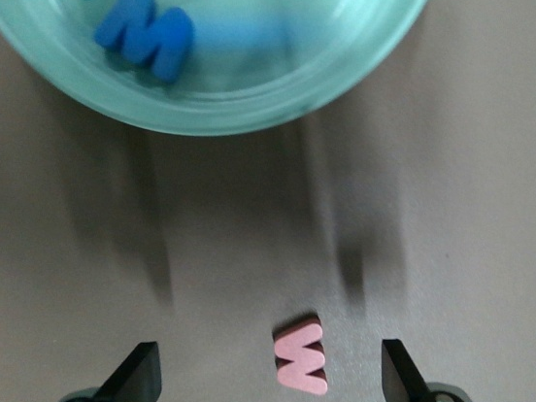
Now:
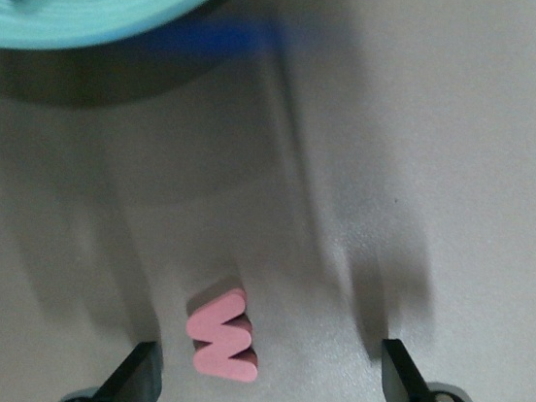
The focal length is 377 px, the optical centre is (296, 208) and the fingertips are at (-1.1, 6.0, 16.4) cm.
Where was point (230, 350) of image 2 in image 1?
[308, 368]
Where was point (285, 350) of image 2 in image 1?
[349, 370]
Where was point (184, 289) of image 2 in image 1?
[271, 317]
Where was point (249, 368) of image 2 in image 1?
[320, 383]
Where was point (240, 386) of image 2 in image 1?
[312, 398]
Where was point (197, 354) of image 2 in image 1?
[281, 370]
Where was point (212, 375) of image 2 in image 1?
[291, 387]
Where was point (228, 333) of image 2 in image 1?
[307, 354]
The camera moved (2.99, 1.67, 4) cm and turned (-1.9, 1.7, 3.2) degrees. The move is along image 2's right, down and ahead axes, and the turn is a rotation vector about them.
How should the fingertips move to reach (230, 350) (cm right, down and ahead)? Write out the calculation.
Match in image 1: (308, 368)
Lens distortion: small
With the camera's turn undone = (308, 368) rotated by (1.9, -1.7, -3.2) degrees = (305, 353)
Parallax in x = 305 − 230 = 75 px
Pixels from centre = 305 − 296 = 9 px
Depth = (focal length × move right − pixels from centre × move ahead) / parallax = (377 × 2.99 − 9 × 4) / 75 = (1127.23 − 36) / 75 = 1091.23 / 75 = 14.5 cm
Right of the camera = (x − centre x) × depth / focal length = (230 − 296) × 14.5 / 377 = -2.5 cm
Down from the camera = (y − centre y) × depth / focal length = (350 − 208) × 14.5 / 377 = 5.5 cm
Offset = (right, down, depth) − fingertips = (-2.5, 5.5, 14.5) − (-1.1, 6.0, 16.4) = (-1.4, -0.5, -1.9) cm
Between the fingers? yes
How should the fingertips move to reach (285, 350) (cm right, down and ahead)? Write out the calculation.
Match in image 1: (349, 370)
Lens distortion: small
With the camera's turn undone = (349, 370) rotated by (1.9, -1.7, -3.2) degrees = (345, 352)
Parallax in x = 345 − 285 = 60 px
Pixels from centre = 345 − 296 = 49 px
Depth = (focal length × move right − pixels from centre × move ahead) / parallax = (377 × 2.99 − 49 × 4) / 60 = (1127.23 − 196) / 60 = 931.23 / 60 = 15.5 cm
Right of the camera = (x − centre x) × depth / focal length = (285 − 296) × 15.5 / 377 = -0.5 cm
Down from the camera = (y − centre y) × depth / focal length = (350 − 208) × 15.5 / 377 = 5.8 cm
Offset = (right, down, depth) − fingertips = (-0.5, 5.8, 15.5) − (-1.1, 6.0, 16.4) = (0.6, -0.2, -0.9) cm
Between the fingers? yes
